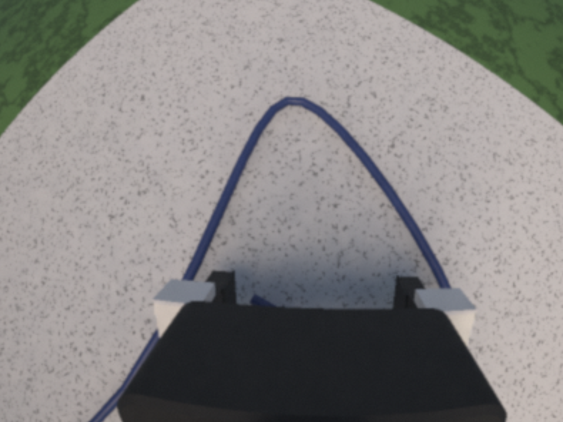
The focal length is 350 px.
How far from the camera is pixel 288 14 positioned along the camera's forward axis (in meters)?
0.232

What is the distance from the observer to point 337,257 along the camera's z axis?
0.178 meters

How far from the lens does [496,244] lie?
17.2cm

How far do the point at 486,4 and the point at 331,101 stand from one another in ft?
4.569

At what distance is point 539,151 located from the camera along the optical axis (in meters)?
0.188

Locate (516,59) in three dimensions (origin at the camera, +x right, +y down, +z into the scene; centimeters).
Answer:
(82.9, -54.7, 98.5)

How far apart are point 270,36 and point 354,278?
0.170m

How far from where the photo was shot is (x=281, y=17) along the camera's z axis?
0.760 ft

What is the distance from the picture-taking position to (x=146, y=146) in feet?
0.673

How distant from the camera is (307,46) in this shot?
0.726 ft

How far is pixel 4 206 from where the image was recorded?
0.201 metres

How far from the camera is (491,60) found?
98.5 cm

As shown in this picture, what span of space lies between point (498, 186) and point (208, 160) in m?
0.172

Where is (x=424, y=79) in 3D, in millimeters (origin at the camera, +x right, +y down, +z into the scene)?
(92, -87, 208)

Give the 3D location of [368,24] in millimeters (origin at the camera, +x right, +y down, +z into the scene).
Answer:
(60, -135, 226)
